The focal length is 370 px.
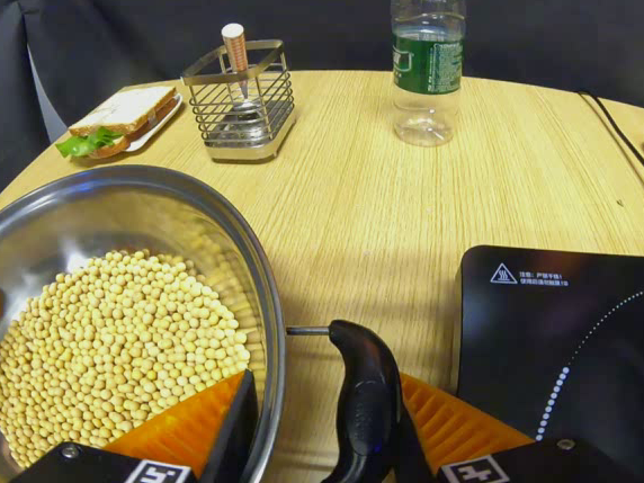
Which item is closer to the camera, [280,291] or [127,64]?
[280,291]

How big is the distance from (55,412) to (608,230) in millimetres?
407

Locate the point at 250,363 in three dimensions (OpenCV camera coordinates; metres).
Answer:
(-0.035, 0.070, 0.171)

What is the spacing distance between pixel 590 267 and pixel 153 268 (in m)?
0.26

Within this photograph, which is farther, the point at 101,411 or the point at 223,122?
the point at 223,122

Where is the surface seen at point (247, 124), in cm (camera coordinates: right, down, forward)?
(-7.1, -12.6, 32.4)

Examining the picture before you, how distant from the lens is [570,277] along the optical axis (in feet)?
0.50

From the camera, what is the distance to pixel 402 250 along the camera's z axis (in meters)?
0.24

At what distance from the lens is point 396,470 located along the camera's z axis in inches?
3.60

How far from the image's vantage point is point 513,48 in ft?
1.33

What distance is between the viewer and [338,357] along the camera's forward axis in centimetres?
19.7

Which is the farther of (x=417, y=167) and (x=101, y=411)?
(x=417, y=167)

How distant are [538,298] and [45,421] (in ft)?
0.91

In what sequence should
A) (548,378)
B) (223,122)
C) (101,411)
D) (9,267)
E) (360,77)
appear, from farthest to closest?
(360,77)
(223,122)
(9,267)
(101,411)
(548,378)

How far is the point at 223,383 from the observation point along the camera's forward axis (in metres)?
0.13

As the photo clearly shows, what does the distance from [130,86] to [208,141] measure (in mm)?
461

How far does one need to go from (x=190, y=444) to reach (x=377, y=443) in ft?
0.18

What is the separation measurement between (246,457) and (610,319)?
172 millimetres

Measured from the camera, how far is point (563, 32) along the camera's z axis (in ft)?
1.14

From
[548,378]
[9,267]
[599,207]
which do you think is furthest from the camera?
[599,207]

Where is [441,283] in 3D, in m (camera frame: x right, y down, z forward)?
(0.076, 0.030, 0.219)

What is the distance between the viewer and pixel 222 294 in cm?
20.1

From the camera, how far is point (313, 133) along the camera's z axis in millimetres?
359
